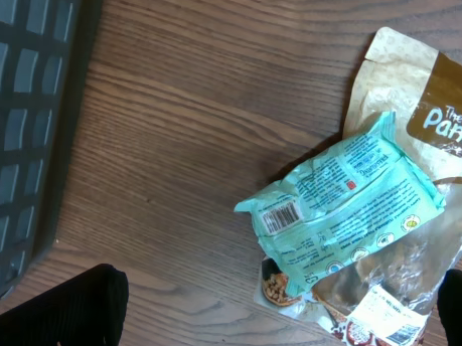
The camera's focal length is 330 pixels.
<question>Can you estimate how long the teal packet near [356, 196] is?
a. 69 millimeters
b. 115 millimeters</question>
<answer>b.</answer>
